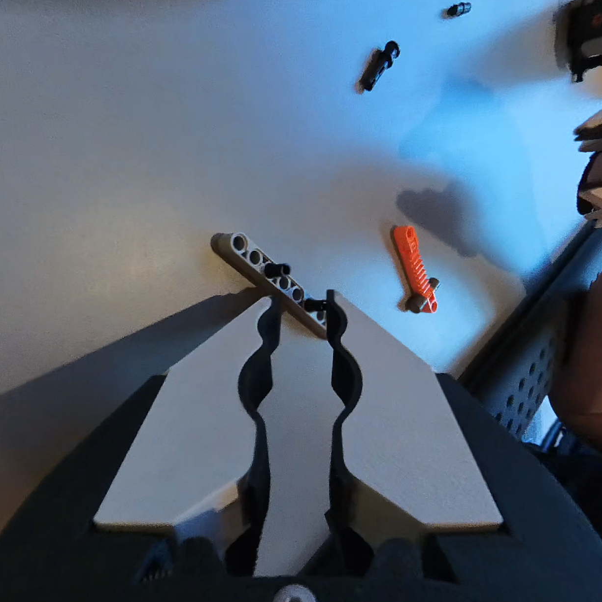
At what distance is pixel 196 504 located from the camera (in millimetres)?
64

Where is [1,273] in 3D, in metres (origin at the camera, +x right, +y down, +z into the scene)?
(-0.073, -0.006, 0.099)

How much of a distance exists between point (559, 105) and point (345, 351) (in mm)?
368

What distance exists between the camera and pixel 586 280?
0.394m

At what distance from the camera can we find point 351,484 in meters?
0.067

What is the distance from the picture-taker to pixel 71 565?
56mm

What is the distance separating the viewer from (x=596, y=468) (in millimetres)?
347

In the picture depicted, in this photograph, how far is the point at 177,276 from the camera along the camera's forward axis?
0.130 metres

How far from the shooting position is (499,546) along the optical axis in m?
0.057

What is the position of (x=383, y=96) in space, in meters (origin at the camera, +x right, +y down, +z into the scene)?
(0.039, -0.092, 0.191)

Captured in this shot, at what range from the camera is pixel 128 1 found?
0.378 feet

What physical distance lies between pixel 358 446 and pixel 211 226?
0.091 metres

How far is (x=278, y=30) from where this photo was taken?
14.9cm

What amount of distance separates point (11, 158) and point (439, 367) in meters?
0.234

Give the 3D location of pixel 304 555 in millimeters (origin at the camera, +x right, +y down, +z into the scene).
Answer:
(2, 123, 180)
